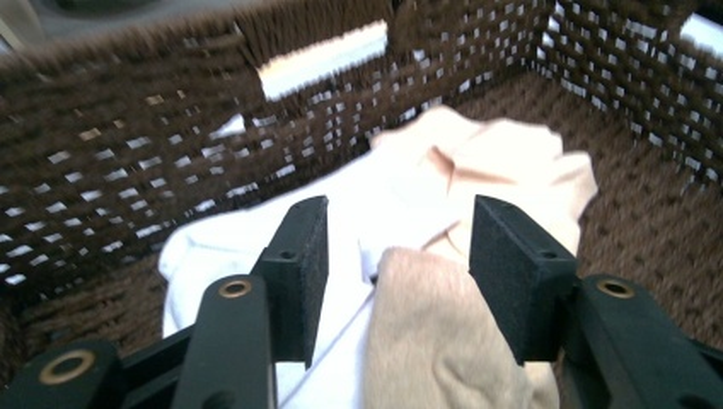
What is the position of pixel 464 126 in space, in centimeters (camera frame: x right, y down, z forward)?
(7.0, -5.3, 25.4)

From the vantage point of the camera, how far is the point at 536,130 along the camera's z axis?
242 millimetres

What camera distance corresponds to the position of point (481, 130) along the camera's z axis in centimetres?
24.9

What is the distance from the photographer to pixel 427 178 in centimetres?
21.6

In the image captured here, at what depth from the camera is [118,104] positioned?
0.15m

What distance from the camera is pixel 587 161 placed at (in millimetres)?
215

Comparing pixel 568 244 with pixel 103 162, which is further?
pixel 568 244

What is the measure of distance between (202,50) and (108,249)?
12.0 cm

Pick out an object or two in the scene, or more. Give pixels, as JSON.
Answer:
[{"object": "white cloth", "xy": [256, 247]}]

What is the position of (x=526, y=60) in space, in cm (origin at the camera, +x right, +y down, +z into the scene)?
(13.3, -11.7, 29.9)

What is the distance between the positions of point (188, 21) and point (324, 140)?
0.328 ft

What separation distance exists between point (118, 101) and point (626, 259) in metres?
0.26

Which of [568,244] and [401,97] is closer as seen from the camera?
[568,244]

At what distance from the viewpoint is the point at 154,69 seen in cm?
14.5

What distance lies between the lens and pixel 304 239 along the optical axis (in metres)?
0.08

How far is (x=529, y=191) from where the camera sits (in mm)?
210

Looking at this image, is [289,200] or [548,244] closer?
[548,244]

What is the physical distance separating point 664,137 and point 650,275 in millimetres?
103
